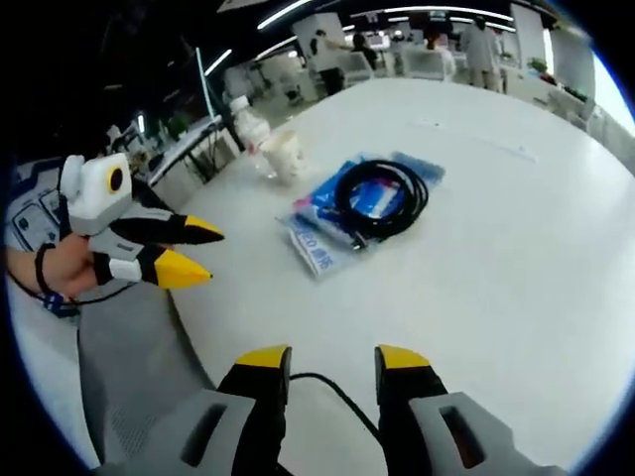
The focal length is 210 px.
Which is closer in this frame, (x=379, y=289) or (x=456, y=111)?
(x=379, y=289)

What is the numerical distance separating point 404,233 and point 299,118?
2.002ft

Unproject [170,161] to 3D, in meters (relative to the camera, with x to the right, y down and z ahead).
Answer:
(-0.410, -0.224, 0.400)

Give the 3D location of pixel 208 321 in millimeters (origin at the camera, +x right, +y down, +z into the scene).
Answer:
(-158, 100, 236)

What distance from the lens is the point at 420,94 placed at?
0.515m

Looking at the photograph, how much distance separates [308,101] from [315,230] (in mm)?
4106

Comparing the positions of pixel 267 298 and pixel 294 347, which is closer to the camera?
pixel 294 347

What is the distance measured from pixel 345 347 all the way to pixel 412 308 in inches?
2.78

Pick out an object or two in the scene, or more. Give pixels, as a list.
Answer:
- thin black cable (332,387)

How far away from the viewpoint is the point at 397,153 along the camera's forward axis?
287mm

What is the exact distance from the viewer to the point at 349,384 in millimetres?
154

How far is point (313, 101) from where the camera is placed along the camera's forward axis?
3212 mm

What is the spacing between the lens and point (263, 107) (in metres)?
3.517

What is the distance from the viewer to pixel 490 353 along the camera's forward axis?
125 millimetres

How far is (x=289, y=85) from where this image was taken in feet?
10.448

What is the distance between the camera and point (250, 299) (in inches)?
9.38

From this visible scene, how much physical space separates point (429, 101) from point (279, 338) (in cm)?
68.8

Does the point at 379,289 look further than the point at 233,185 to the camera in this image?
No
